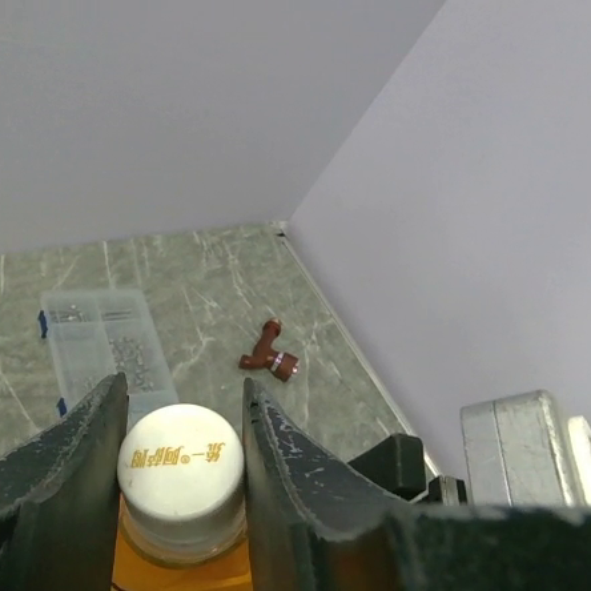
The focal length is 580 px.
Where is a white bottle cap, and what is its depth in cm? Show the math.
Pixel: (180, 466)
Endpoints: (178, 405), (182, 560)
Apparent span = √((182 - 178)² + (560 - 405)²) = 155 px
Actual span ≈ 3.4 cm
Depth = focal length × actual span / apparent span = 580 × 3.4 / 155 = 12.7 cm
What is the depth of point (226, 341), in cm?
83.7
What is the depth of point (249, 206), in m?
0.966
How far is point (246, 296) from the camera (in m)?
0.908
